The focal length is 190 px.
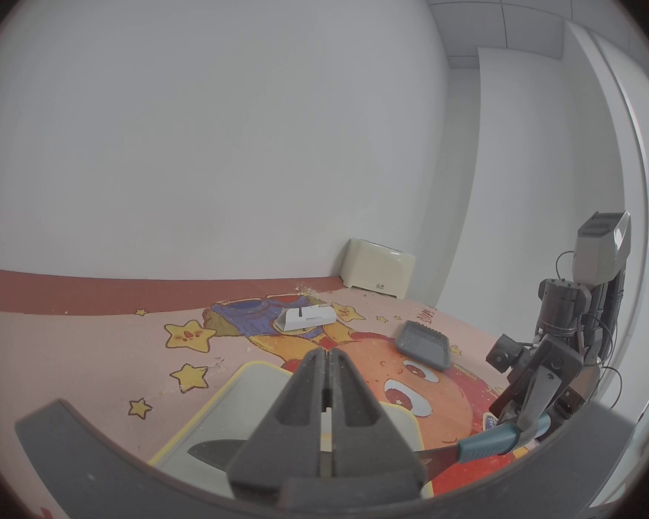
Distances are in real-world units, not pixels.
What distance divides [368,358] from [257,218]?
1.138 ft

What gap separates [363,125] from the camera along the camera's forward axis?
541mm

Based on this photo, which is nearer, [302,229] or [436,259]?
[302,229]

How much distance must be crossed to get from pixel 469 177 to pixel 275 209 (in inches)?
50.95

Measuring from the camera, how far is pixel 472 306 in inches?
41.45

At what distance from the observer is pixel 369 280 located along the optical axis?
0.620 m

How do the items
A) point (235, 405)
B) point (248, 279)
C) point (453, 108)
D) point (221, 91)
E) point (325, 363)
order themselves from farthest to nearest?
point (453, 108)
point (248, 279)
point (221, 91)
point (235, 405)
point (325, 363)

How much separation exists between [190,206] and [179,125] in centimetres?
14.0

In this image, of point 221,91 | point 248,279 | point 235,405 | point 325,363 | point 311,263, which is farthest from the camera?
point 311,263

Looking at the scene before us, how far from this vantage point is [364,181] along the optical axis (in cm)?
64.8

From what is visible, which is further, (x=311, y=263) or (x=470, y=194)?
(x=470, y=194)

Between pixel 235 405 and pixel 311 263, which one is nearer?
pixel 235 405

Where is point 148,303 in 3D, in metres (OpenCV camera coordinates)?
(-0.252, 0.065, 0.213)

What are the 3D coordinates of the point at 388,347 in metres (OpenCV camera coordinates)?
(0.114, 0.157, 0.317)

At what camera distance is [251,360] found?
201 mm

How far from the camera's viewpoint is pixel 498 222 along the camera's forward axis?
0.934 metres

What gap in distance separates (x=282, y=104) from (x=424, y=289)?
1333 mm

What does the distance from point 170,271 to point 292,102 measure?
1.432 feet

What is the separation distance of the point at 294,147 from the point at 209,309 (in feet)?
1.250

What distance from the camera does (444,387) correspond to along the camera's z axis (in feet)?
0.751

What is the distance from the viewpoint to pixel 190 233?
12.00 inches

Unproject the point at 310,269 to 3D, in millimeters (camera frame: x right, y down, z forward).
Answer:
(-43, 30, 591)

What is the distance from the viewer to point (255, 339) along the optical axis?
9.52 inches
